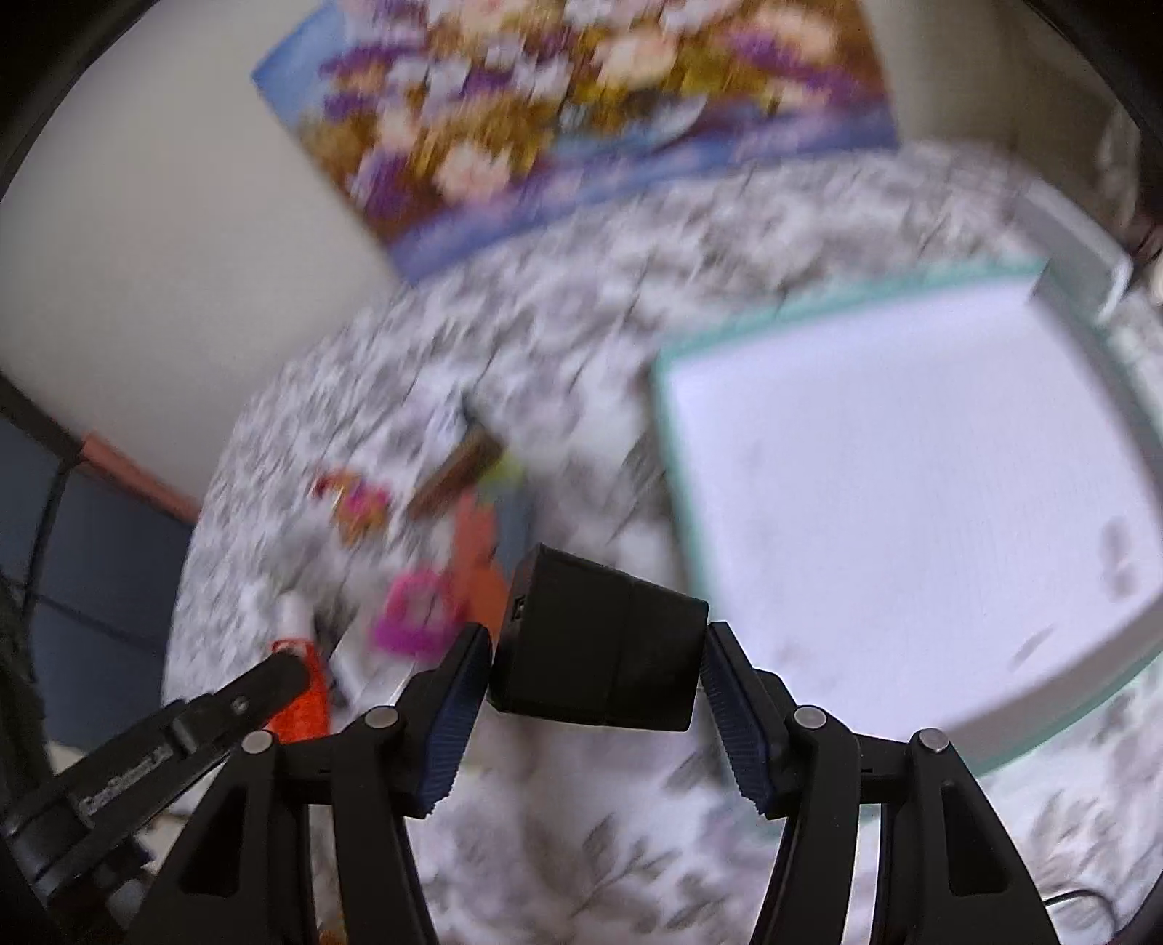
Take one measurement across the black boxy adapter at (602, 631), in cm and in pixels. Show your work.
Actual size ~ 3.5 cm
Opposite edges: (585, 724), (614, 570)
Size in the image = sqrt((614 - 585)**2 + (724 - 570)**2) = 157 px
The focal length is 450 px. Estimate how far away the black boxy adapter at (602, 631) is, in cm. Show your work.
Distance = focal length * actual size / size in the image = 450 * 3.5 / 157 = 10.0 cm
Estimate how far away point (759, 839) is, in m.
0.139
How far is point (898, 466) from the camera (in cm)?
17.6
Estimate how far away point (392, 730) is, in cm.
6.7
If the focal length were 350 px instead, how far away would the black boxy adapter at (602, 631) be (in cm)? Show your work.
Distance = focal length * actual size / size in the image = 350 * 3.5 / 157 = 7.8 cm
